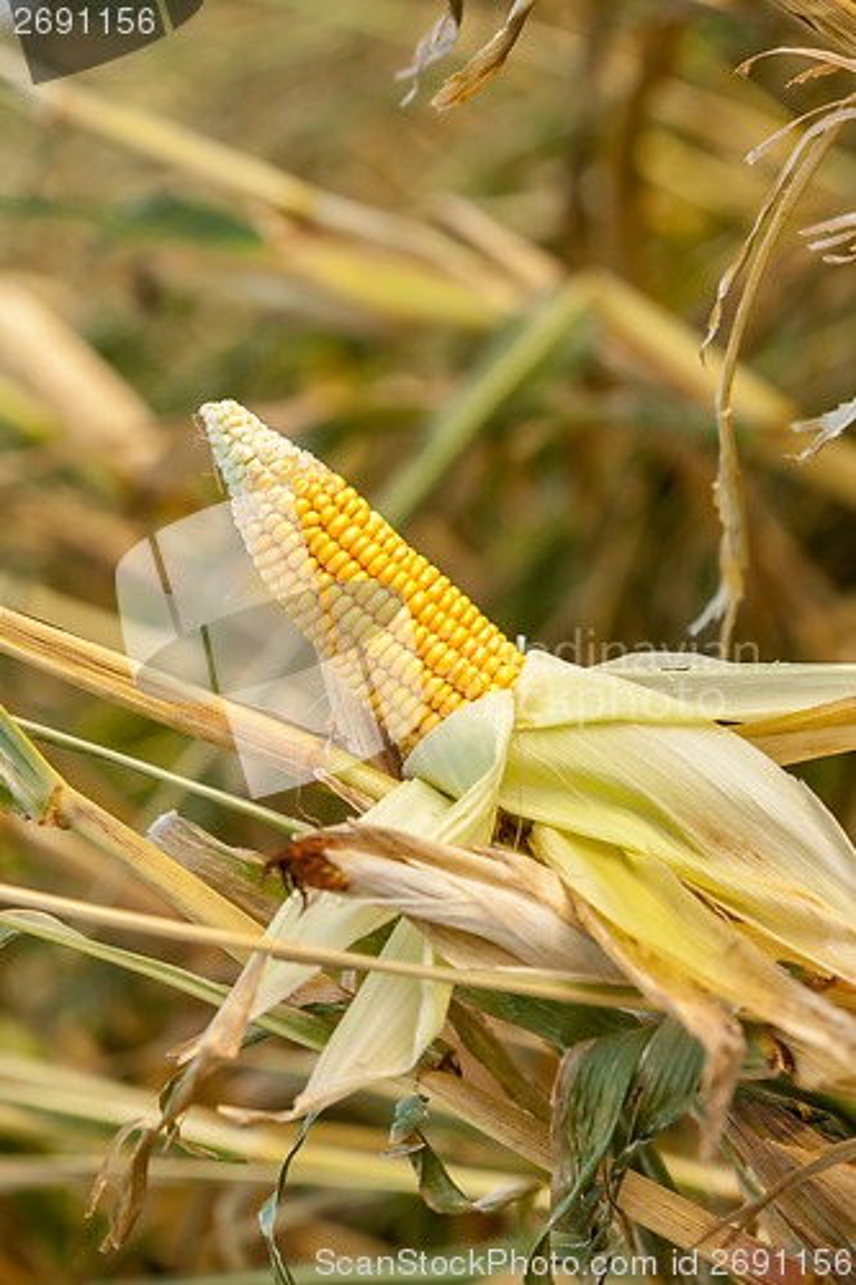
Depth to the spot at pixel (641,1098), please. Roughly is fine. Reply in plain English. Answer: Relative to the camera, the spot at pixel (641,1098) sits at a depth of 78 cm.
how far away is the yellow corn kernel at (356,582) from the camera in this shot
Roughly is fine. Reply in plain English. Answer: The camera sees the yellow corn kernel at (356,582) at a depth of 80 cm.
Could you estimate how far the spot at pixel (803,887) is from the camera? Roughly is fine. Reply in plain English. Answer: The camera depth at the spot at pixel (803,887) is 80 cm.
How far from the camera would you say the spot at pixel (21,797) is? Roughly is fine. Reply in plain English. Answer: The distance from the camera to the spot at pixel (21,797) is 81 cm.
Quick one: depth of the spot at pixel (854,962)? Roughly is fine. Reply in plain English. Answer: The photo places the spot at pixel (854,962) at a depth of 78 cm.
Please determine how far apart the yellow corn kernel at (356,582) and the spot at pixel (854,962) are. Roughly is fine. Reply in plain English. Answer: distance from the yellow corn kernel at (356,582) to the spot at pixel (854,962) is roughly 20 cm
